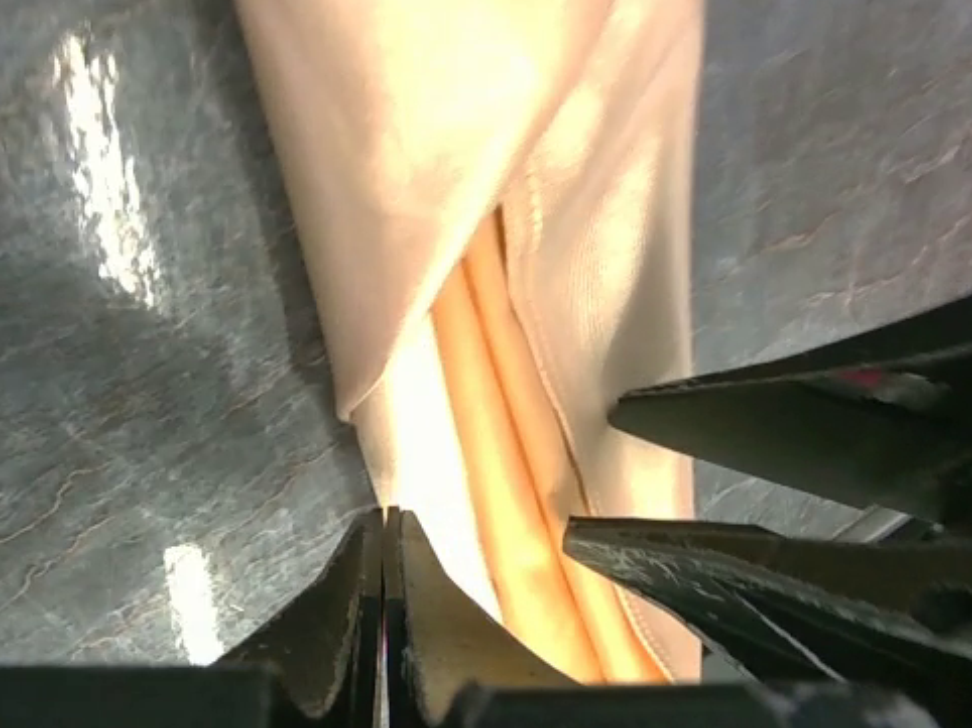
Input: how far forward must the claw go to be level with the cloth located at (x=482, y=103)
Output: The cloth located at (x=482, y=103) is 30mm ahead.
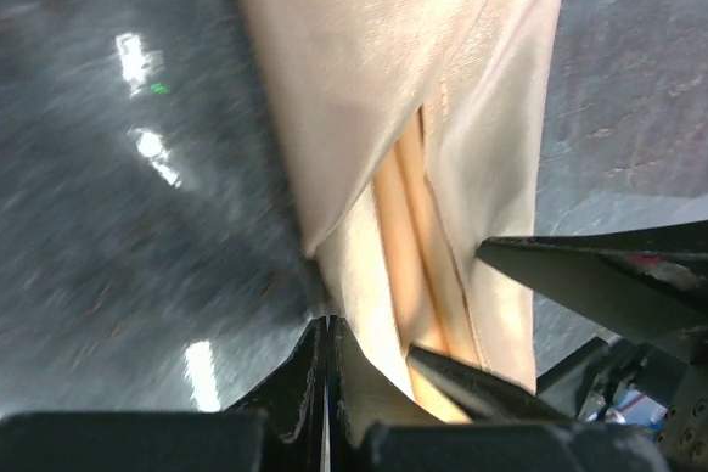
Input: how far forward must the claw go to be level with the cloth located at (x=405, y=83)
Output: The cloth located at (x=405, y=83) is 27mm ahead.
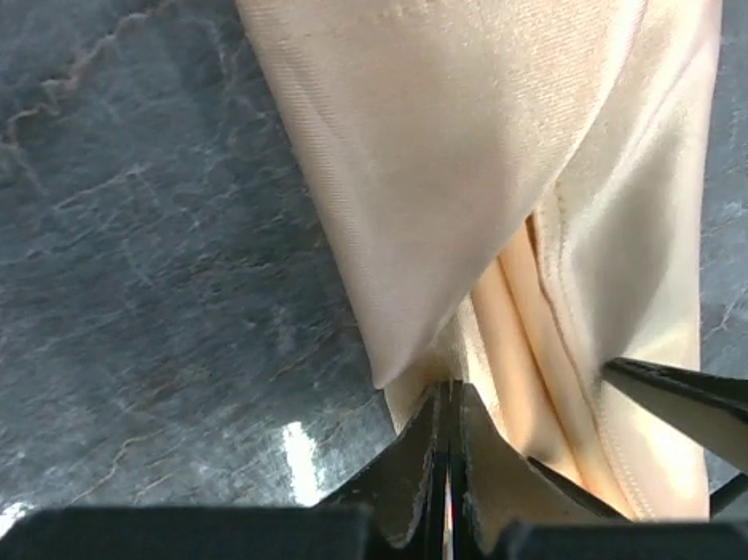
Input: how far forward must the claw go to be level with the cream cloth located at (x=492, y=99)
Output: The cream cloth located at (x=492, y=99) is 18mm ahead.
